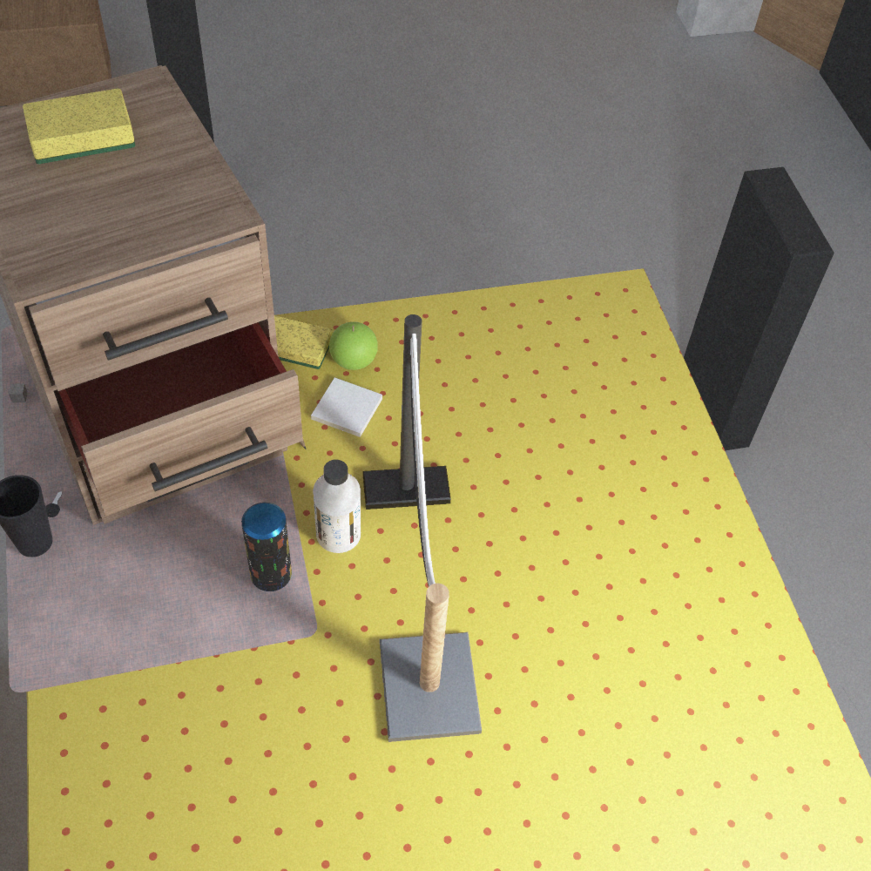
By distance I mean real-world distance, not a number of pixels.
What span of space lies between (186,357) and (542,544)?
1.735 feet

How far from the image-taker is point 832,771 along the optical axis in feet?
4.498

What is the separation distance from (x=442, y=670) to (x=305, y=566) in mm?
232

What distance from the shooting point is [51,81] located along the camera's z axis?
343.4 centimetres

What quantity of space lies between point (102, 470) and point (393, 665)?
0.417 meters

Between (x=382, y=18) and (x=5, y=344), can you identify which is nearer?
(x=5, y=344)

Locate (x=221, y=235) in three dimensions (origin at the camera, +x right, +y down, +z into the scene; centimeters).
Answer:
(-23.3, -21.8, 126.4)

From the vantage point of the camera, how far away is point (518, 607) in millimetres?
1484

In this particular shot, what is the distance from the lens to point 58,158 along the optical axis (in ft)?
4.337

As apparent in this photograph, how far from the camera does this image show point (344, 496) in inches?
56.46

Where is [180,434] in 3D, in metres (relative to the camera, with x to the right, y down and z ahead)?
(-0.290, -0.001, 1.318)

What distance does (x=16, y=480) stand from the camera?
1.447 meters

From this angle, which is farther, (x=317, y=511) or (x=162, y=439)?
(x=317, y=511)

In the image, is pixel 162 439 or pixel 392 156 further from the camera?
pixel 392 156

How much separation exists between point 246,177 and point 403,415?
208.0 cm

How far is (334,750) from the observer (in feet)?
4.463

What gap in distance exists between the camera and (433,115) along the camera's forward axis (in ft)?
11.584
